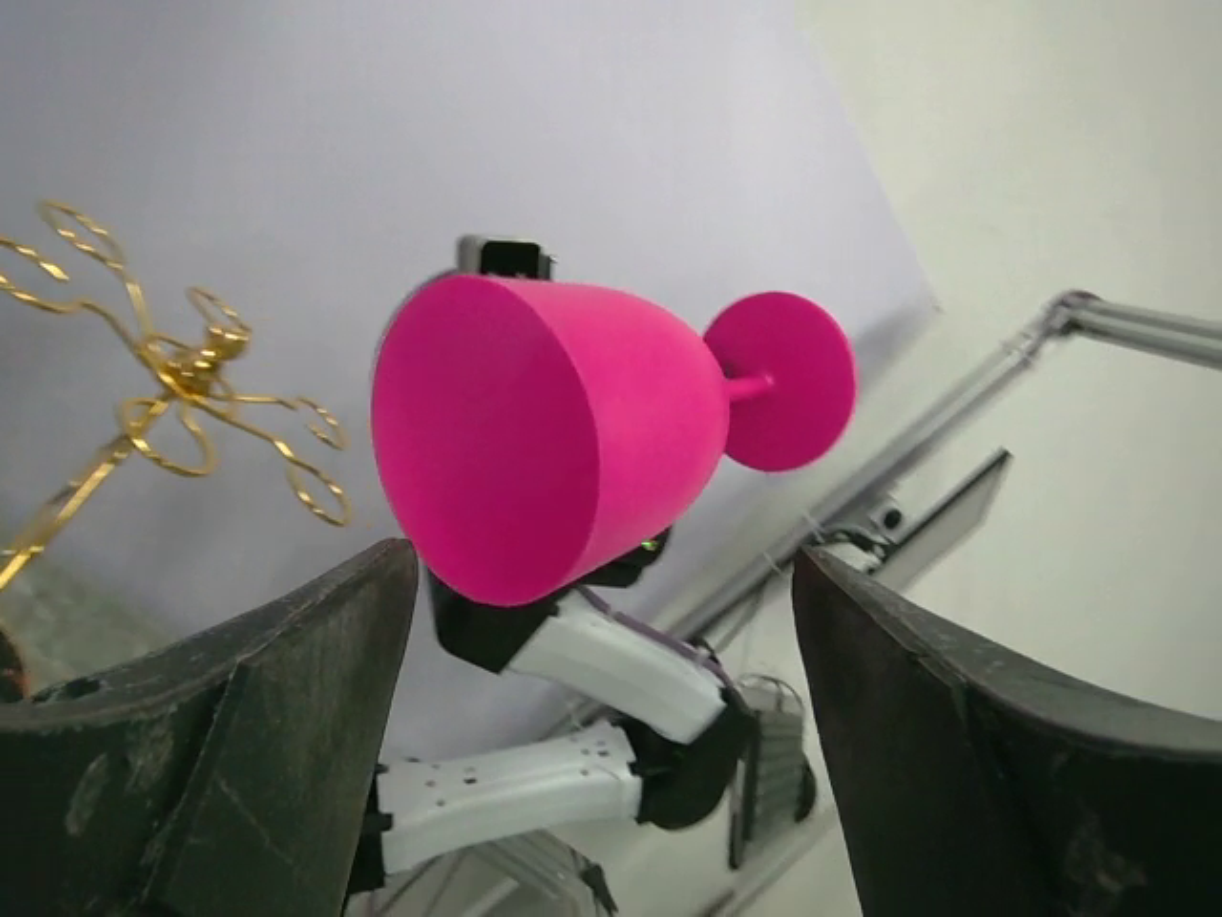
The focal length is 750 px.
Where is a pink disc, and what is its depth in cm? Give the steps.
Pixel: (774, 335)
Edges: (769, 293), (801, 464)
Span in pixels = sqrt((801 - 769)^2 + (464 - 293)^2) = 174 px
True span ≈ 7.0 cm
Distance = focal length * true span / span in pixels = 750 * 7.0 / 174 = 30.2 cm
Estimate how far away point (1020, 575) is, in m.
1.200
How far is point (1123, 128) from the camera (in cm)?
93.5
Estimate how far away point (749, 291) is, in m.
0.823
